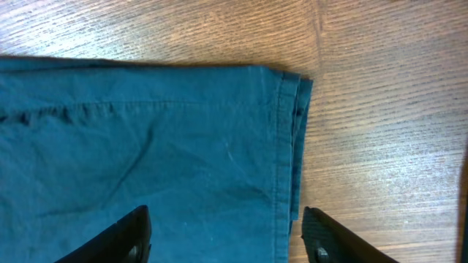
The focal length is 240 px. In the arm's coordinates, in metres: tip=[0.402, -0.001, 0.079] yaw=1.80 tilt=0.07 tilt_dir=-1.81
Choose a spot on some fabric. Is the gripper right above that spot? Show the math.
Fabric: at (172, 139)
Spot straight below the gripper: (240, 132)
Gap right in the image: about -0.051 m
Gap up in the image: about -0.009 m
Image right, in the arm's axes = (cos(yaw), sin(yaw)) = (cos(1.80), sin(1.80)) = (-0.227, 0.974)
Image up, in the arm's axes = (-sin(yaw), cos(yaw)) = (-0.974, -0.227)
Move = gap right * image right + gap up * image up = -0.051 * (-0.227, 0.974) + (-0.009) * (-0.974, -0.227) = (0.020, -0.048) m
Goal = tip + move = (0.402, -0.001) + (0.020, -0.048) = (0.422, -0.049) m
Distance to move = sqrt(0.020^2 + (-0.048)^2) = 0.052 m
Lined up (within 0.02 m)? 0.052 >= 0.02, so no
